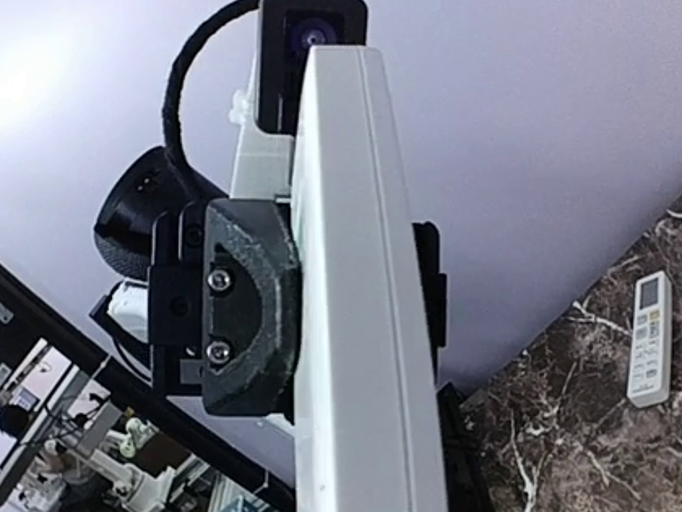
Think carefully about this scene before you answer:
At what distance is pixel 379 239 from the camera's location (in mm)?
83

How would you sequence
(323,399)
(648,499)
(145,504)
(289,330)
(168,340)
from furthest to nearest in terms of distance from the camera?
(145,504) → (648,499) → (168,340) → (289,330) → (323,399)

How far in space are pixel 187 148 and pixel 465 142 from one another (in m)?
0.311

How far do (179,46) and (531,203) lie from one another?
1.423ft

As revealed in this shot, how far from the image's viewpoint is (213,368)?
0.507 feet

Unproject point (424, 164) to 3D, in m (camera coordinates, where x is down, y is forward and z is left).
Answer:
(-0.101, 0.608, -0.092)

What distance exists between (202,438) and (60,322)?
246mm

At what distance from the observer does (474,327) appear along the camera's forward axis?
0.669m

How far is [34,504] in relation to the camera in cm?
296.2

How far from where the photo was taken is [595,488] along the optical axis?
0.411 metres

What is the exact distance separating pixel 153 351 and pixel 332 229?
0.397 feet

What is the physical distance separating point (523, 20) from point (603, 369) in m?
0.380

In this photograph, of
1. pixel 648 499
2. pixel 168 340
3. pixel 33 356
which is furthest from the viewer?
pixel 33 356

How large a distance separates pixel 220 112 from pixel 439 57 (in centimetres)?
24.6

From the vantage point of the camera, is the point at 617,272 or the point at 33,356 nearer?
the point at 617,272

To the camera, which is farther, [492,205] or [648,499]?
[492,205]

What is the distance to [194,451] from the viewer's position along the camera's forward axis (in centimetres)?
71.2

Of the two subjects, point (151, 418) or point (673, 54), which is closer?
point (673, 54)

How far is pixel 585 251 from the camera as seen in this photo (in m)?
0.637

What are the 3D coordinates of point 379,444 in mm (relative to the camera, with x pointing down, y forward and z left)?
(24, 67, -5)

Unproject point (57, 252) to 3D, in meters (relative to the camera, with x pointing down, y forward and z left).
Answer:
(-0.009, 0.635, 0.354)

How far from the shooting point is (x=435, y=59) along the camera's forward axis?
0.572 m

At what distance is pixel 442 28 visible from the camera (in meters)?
0.562
